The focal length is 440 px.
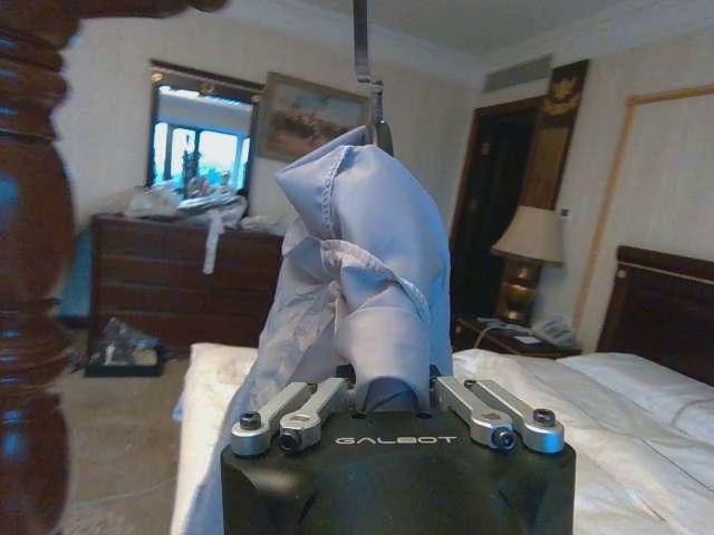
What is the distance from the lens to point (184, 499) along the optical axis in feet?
2.997

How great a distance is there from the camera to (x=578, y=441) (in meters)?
1.296

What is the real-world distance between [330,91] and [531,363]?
251.5 cm

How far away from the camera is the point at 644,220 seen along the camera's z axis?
2.280 meters

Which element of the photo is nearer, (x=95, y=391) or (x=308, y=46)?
(x=95, y=391)

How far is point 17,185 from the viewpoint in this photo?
1.057 ft

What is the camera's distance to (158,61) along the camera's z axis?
9.424ft

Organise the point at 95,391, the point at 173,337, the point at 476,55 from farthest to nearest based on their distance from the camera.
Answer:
the point at 476,55 > the point at 173,337 > the point at 95,391

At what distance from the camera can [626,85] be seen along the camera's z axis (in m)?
2.449

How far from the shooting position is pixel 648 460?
1.172m

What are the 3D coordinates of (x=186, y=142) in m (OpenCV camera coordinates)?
(-1.201, -0.916, 3.053)

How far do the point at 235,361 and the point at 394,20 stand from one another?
2793mm

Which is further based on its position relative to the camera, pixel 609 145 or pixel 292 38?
pixel 292 38

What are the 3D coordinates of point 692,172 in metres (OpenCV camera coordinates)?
(1.591, -0.483, 2.080)

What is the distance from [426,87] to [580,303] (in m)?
2.138

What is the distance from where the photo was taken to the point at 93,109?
2.849 metres

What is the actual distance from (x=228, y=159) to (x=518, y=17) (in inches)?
85.55

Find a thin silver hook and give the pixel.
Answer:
(365,61)
